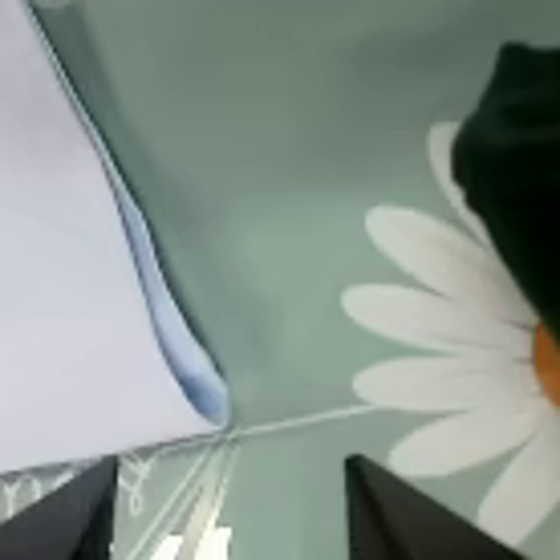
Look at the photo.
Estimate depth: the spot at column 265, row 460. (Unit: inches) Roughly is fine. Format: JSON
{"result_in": 10}
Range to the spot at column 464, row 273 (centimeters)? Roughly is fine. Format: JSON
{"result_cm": 22}
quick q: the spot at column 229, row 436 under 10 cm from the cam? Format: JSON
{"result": false}
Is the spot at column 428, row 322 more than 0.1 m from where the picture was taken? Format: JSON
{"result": true}
